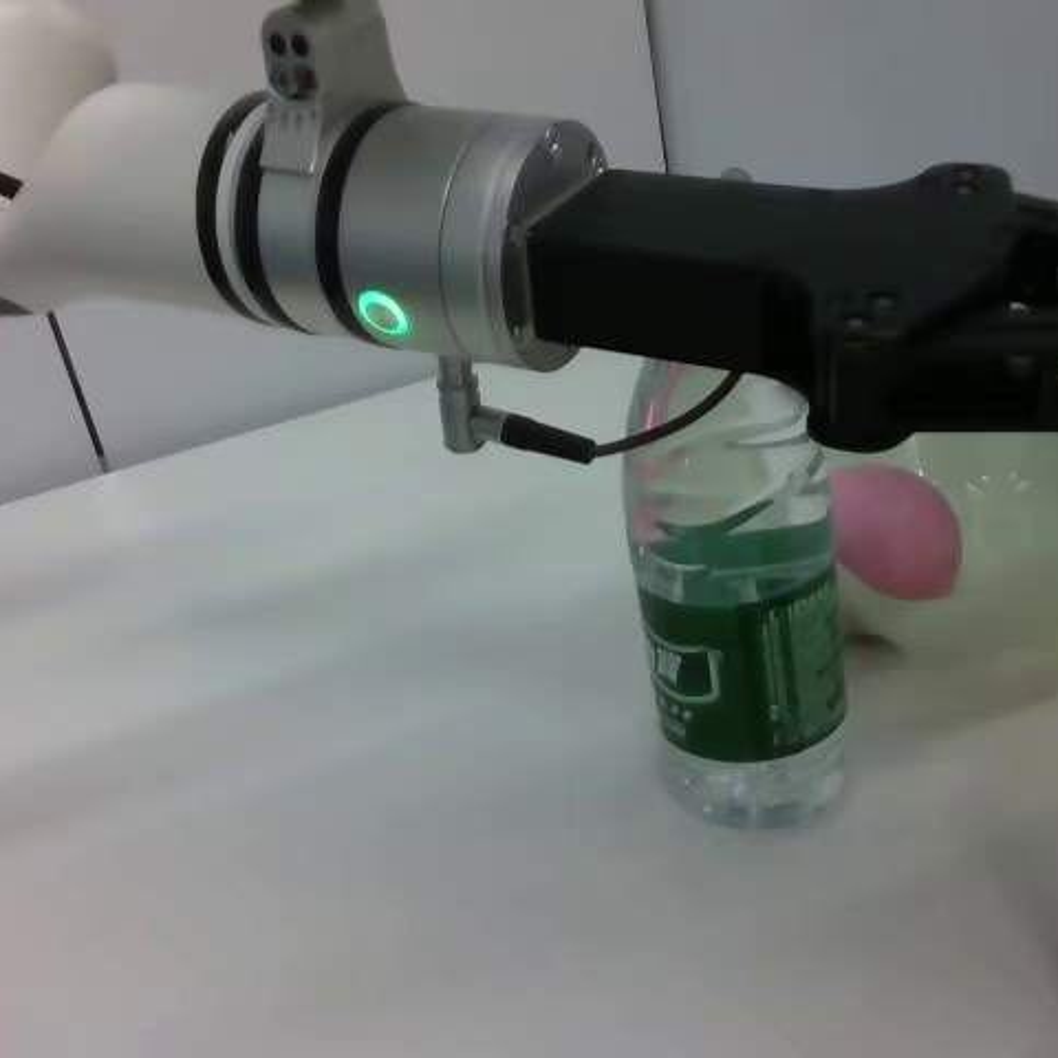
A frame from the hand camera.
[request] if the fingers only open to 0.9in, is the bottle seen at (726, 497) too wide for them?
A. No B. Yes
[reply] B. Yes
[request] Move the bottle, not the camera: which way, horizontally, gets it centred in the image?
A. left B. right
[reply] A. left
